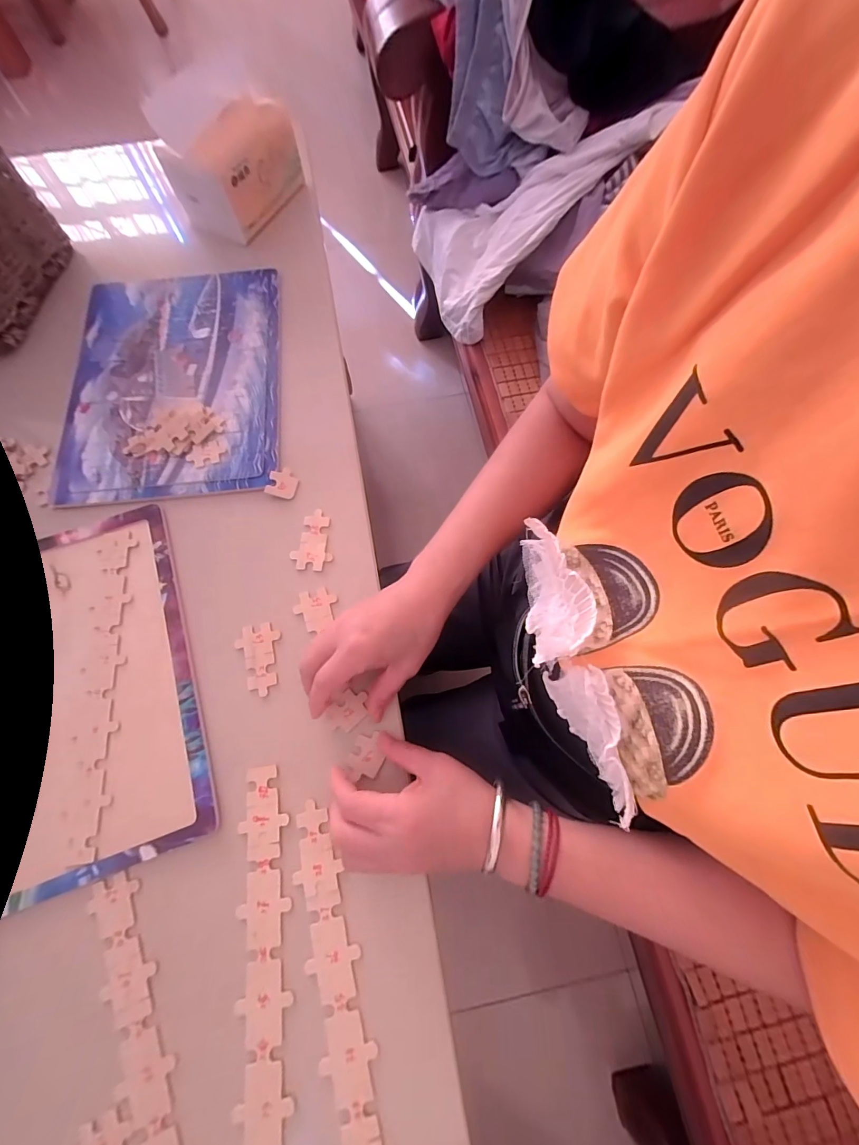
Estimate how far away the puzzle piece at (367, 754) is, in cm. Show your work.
Opposite edges: (358, 735), (358, 782)
Physical size ≈ 3.7 cm
Size in the image = 782 - 735 = 47 px
Focal length ≈ 420 px
Depth = focal length * physical size / size in the image = 420 * 3.7 / 47 = 33.1 cm
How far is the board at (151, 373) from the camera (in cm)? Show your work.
Opposite edges: (165, 278), (165, 498)
Physical size ≈ 23.2 cm
Size in the image = 498 - 278 = 220 px
Depth = focal length * physical size / size in the image = 420 * 23.2 / 220 = 44.3 cm
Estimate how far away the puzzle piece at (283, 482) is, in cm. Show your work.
Opposite edges: (264, 487), (298, 487)
Physical size ≈ 3.3 cm
Size in the image = 298 - 264 = 34 px
Depth = focal length * physical size / size in the image = 420 * 3.3 / 34 = 40.8 cm
